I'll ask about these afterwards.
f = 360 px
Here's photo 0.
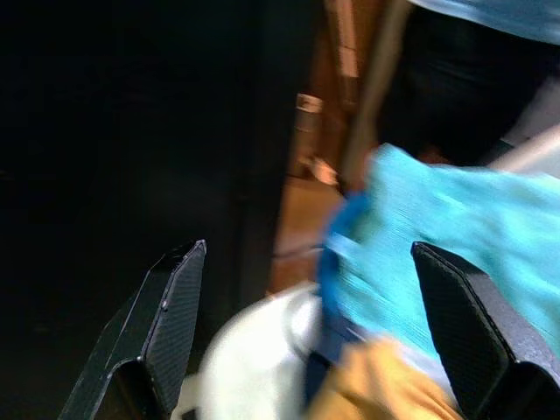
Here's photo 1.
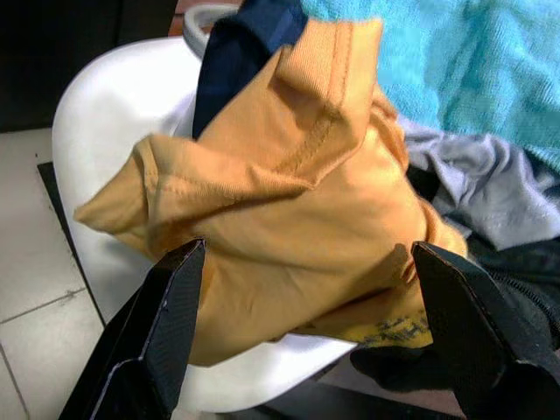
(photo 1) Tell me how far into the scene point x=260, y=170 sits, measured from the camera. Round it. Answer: 0.11 metres
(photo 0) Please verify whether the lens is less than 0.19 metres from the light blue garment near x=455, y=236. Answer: no
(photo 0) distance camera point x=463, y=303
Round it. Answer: 0.08 metres
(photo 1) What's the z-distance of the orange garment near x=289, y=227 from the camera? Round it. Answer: 0.11 metres
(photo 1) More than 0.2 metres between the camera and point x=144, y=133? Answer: yes
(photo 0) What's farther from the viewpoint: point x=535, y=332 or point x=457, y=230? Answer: point x=457, y=230
